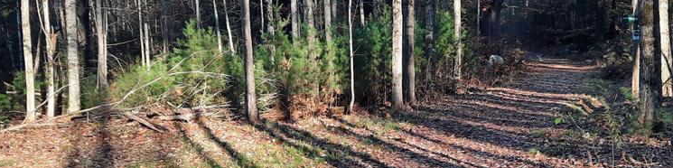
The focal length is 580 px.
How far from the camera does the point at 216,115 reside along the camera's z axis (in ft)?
49.0

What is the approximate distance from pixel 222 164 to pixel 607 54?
20.4 meters

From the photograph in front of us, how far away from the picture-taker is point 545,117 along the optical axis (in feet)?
44.3

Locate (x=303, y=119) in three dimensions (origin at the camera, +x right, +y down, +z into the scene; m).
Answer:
(-0.80, 0.92, 15.00)

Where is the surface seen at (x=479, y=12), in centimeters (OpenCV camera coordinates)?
(718, -361, 2838)

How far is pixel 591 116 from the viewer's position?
483 inches

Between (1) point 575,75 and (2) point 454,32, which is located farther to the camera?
(1) point 575,75

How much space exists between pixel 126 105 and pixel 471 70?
12.1m

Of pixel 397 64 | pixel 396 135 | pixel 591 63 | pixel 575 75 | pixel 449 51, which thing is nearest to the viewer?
pixel 396 135

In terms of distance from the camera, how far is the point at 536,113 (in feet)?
46.8

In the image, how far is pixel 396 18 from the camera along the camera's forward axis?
49.0 ft

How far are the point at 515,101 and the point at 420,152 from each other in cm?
644

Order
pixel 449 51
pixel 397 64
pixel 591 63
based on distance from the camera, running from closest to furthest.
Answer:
pixel 397 64
pixel 449 51
pixel 591 63

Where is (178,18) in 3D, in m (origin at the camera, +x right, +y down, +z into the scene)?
(-9.44, -3.94, 36.45)

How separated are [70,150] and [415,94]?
9.66m

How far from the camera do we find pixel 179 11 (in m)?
35.4

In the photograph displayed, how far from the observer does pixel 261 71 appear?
15.5 m

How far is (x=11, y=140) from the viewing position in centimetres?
1253

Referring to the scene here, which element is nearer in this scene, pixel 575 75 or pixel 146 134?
pixel 146 134

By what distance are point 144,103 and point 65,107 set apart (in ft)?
7.35

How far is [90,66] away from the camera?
80.7ft

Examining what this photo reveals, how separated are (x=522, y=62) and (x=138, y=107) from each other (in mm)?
17011

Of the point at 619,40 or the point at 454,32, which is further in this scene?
the point at 619,40
